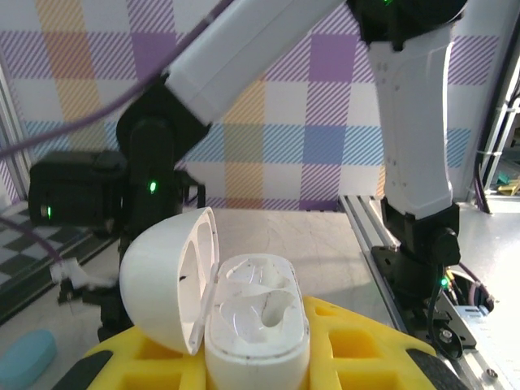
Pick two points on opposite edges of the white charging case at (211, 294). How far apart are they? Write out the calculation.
Real span ≈ 4.0 cm
Endpoints: (137, 239), (307, 365)
Apparent span = √((307 − 137)² + (365 − 239)²) = 212 px
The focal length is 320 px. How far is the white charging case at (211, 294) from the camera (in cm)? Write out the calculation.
Distance = focal length × real span ÷ apparent span = 320 × 4.0 ÷ 212 = 6.0 cm
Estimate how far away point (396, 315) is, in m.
0.41
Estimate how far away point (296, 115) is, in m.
0.67
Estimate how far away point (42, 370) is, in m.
0.33
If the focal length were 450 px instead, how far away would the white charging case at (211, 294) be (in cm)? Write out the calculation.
Distance = focal length × real span ÷ apparent span = 450 × 4.0 ÷ 212 = 8.5 cm
